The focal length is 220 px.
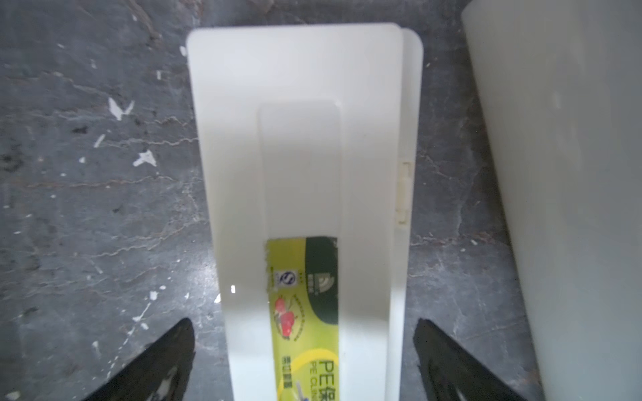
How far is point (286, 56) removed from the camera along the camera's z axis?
0.245ft

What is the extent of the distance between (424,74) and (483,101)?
3.2 centimetres

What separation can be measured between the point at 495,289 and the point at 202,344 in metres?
0.178

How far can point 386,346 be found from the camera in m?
0.102

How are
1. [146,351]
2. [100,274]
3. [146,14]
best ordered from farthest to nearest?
[100,274]
[146,14]
[146,351]

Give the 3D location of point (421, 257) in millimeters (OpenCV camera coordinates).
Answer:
(63, 31, 129)

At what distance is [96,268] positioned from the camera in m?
0.120

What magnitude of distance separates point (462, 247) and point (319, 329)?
9.3cm

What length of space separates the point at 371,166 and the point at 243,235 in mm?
54

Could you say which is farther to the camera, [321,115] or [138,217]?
[138,217]

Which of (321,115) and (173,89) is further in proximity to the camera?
(173,89)

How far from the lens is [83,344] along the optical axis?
12.9 centimetres

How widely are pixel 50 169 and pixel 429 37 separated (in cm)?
19.1

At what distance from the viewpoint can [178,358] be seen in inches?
3.20

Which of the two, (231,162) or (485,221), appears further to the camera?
(485,221)

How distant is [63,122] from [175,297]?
0.096m

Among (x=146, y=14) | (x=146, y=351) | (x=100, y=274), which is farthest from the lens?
(x=100, y=274)

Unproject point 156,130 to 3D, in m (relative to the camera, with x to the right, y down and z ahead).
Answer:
(-0.075, -0.032, 0.108)

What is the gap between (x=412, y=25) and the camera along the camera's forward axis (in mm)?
105

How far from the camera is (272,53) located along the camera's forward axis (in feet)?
0.244

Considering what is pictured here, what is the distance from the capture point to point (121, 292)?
4.86 inches

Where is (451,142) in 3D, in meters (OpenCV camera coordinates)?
(0.072, -0.028, 0.116)

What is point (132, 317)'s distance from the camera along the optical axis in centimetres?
12.7
